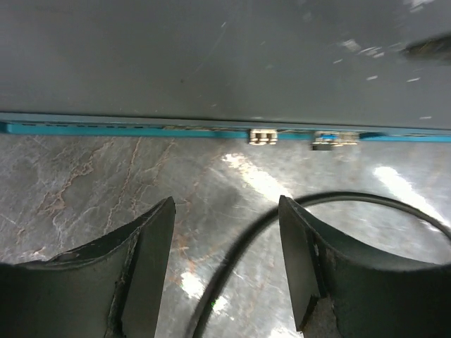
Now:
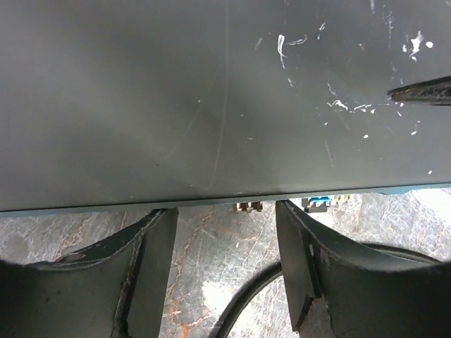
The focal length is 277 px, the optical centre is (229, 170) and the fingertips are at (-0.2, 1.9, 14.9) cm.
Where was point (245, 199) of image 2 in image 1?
[261, 125]
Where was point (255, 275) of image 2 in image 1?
[260, 216]
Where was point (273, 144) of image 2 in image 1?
[290, 74]
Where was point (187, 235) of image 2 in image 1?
[196, 172]
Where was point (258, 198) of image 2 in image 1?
[273, 125]
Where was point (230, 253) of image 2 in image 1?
[238, 193]
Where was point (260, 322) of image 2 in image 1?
[263, 262]
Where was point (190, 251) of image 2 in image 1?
[199, 188]
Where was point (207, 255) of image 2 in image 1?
[215, 194]
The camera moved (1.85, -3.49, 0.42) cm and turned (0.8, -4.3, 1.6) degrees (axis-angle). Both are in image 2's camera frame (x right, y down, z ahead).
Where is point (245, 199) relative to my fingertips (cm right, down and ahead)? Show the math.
Match in image 1: (261, 125)
Lens distortion: small
Corrected for the turn = (261, 125) rotated by (-0.8, 4.3, -1.6) degrees = (281, 127)
Shift in y = 127 - 199 = -72 px
Pixels from centre = 127 - 170 = -43 px
Depth = (focal length * move down - pixels from centre * move ahead) / shift = (277 * (-3.49) - (-43) * 0.42) / (-72) = (-966.73 - (-18.06)) / (-72) = -948.67 / (-72) = 13.2 cm
Right of the camera = (x - centre x) * depth / focal length = (245 - 229) * 13.2 / 277 = 0.8 cm
Down from the camera = (y - centre y) * depth / focal length = (199 - 170) * 13.2 / 277 = 1.4 cm
Offset = (right, down, depth) - fingertips = (0.8, 1.4, 13.2) - (-0.2, 1.9, 14.9) = (1.0, -0.5, -1.7) cm
Between the fingers? maybe
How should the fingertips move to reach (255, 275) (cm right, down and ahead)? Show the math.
Match in image 1: (260, 216)
Lens distortion: small
Corrected for the turn = (260, 216) rotated by (-0.8, 4.3, -1.6) degrees = (283, 219)
Shift in y = 219 - 275 = -56 px
Pixels from centre = 219 - 170 = 49 px
Depth = (focal length * move down - pixels from centre * move ahead) / shift = (277 * (-3.49) - 49 * 0.42) / (-56) = (-966.73 - 20.58) / (-56) = -987.31 / (-56) = 17.6 cm
Right of the camera = (x - centre x) * depth / focal length = (255 - 229) * 17.6 / 277 = 1.7 cm
Down from the camera = (y - centre y) * depth / focal length = (275 - 170) * 17.6 / 277 = 6.7 cm
Offset = (right, down, depth) - fingertips = (1.7, 6.7, 17.6) - (-0.2, 1.9, 14.9) = (1.9, 4.8, 2.7) cm
Between the fingers? no
